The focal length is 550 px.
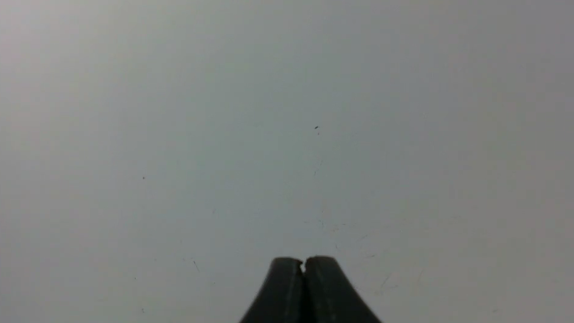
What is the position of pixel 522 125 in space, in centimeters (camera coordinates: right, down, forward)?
(24.7, -3.7, 58.1)

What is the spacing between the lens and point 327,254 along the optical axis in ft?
2.14

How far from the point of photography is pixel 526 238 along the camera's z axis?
23.66 inches

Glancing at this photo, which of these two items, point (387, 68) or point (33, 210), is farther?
point (33, 210)

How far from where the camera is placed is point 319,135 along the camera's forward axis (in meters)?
0.63

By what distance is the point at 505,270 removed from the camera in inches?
24.16

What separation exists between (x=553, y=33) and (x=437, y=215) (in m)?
0.22

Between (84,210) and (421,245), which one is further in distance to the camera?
(84,210)

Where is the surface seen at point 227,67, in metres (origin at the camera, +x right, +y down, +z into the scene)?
(-0.069, -0.109, 0.634)

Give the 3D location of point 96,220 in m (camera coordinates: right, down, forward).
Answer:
(-0.239, 0.075, 0.696)

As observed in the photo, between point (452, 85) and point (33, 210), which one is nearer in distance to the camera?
point (452, 85)

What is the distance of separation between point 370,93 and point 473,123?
114 millimetres

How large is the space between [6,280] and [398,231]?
1.699 ft

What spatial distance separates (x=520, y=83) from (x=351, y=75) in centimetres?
17.5

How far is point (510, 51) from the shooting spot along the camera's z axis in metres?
0.57

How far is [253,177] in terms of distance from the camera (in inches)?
25.68

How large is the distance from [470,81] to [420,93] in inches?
2.05

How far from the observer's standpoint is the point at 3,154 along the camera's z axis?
2.304 ft

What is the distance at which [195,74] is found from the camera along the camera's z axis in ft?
2.10

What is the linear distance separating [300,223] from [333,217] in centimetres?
4.0

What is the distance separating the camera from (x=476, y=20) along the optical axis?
571 mm
